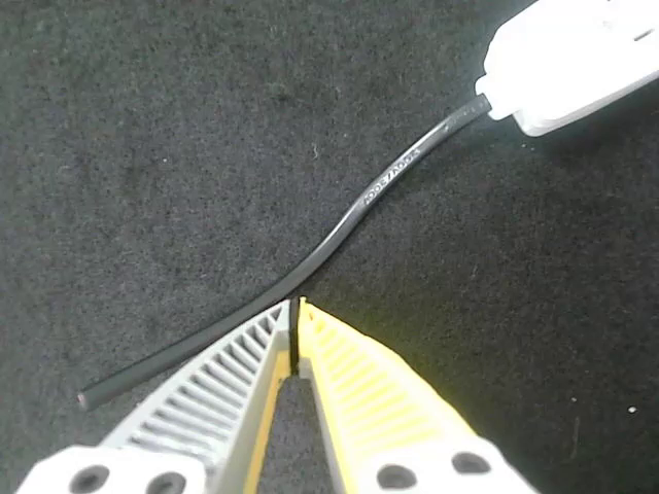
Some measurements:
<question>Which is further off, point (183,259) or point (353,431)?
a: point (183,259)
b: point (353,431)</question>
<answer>a</answer>
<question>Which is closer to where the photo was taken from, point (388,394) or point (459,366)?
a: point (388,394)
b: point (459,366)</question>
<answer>a</answer>
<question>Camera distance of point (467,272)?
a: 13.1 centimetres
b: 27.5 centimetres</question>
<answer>a</answer>
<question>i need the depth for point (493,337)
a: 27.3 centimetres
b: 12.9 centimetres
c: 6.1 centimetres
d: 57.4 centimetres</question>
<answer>b</answer>
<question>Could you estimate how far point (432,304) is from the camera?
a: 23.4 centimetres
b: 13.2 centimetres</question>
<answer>b</answer>
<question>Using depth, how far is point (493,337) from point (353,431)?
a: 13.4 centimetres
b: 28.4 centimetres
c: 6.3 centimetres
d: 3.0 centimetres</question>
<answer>c</answer>
